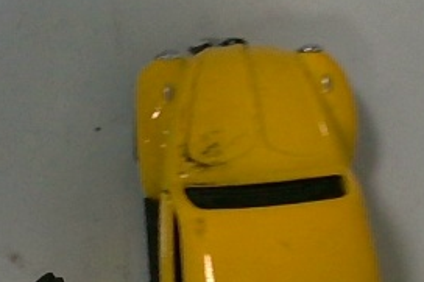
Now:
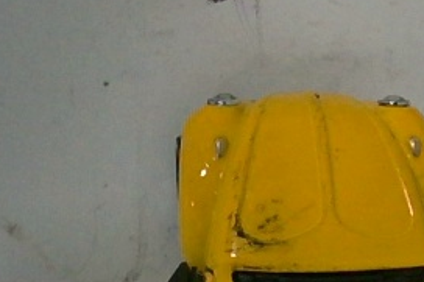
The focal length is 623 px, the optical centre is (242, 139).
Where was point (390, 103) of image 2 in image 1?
moved
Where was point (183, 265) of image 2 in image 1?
on the gripper
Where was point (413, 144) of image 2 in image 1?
moved
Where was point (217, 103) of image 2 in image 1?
moved
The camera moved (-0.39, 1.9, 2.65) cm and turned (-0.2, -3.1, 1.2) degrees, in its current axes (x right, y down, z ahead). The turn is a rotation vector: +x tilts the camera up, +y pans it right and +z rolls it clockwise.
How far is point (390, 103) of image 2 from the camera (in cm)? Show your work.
Match in image 1: it moved, so can't triangulate
Depth by eye ≈ 11.5 cm
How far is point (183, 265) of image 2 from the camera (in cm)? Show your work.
Match in image 1: it moves with the camera, so can't triangulate
Depth by eye ≈ 9.4 cm
